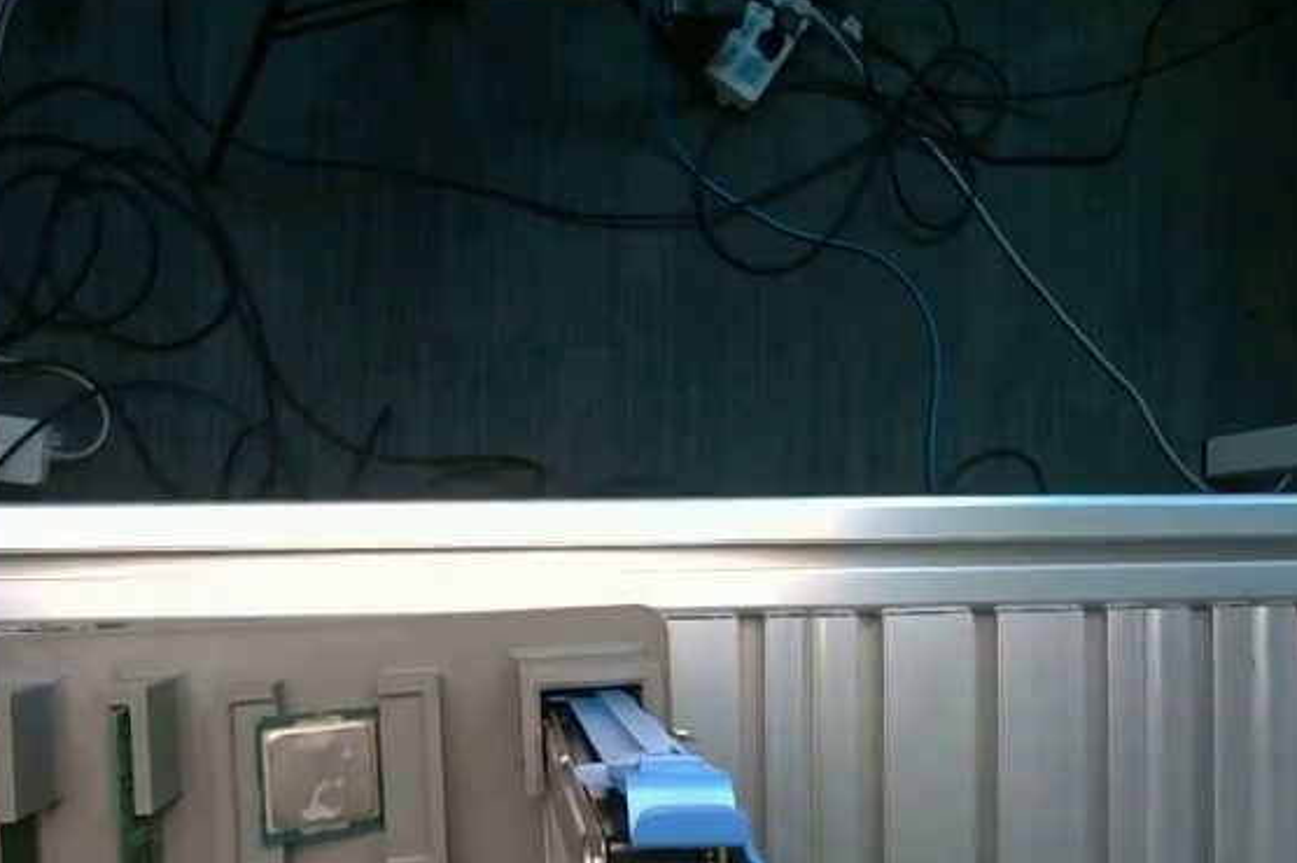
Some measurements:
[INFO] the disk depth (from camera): 0.13 m
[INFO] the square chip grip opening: 0.03 m
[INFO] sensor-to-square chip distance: 0.27 m
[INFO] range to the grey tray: 0.28 m
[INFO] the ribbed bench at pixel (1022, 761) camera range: 0.31 m
